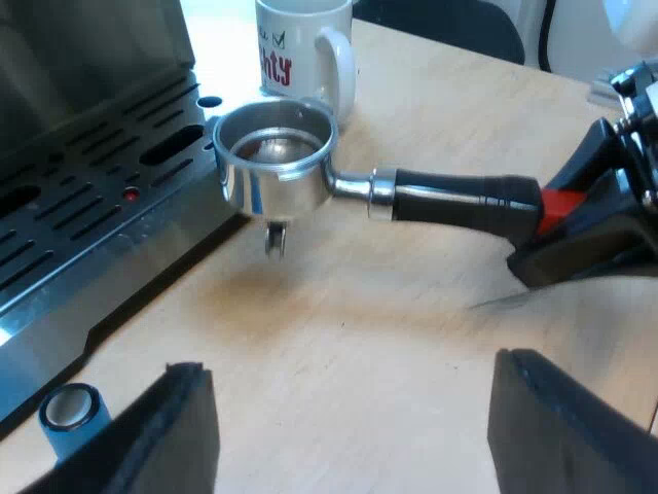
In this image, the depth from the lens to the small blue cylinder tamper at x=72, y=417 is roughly 25.2 centimetres.
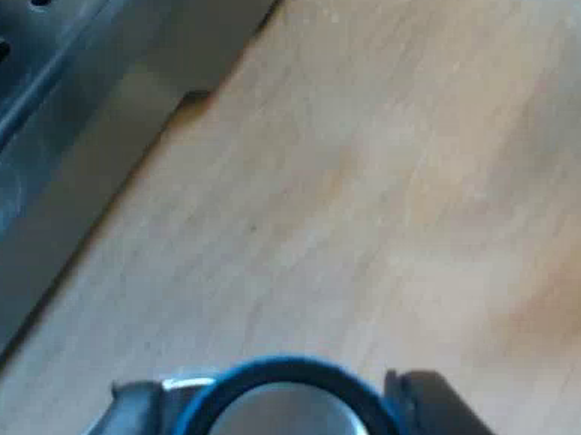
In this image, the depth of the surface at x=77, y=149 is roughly 22.5 centimetres.
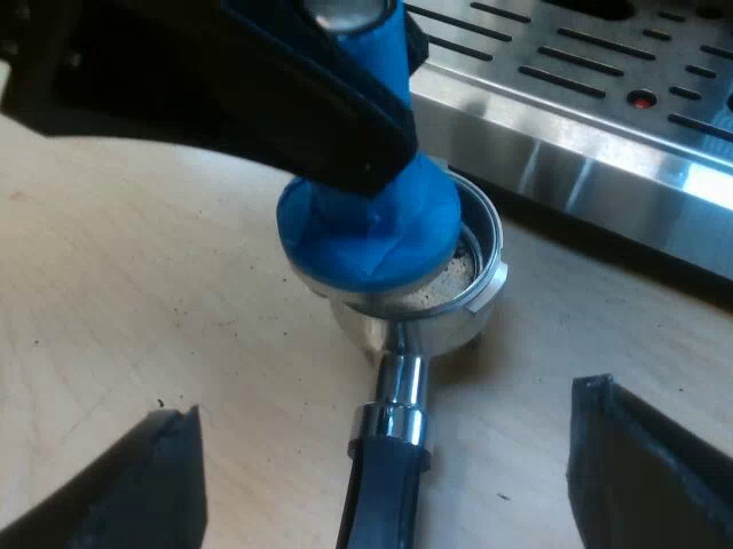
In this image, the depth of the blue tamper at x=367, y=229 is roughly 17.9 centimetres.
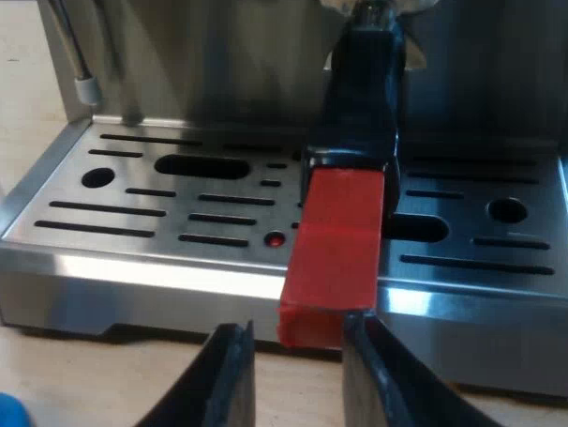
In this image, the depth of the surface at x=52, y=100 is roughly 51.0 centimetres.
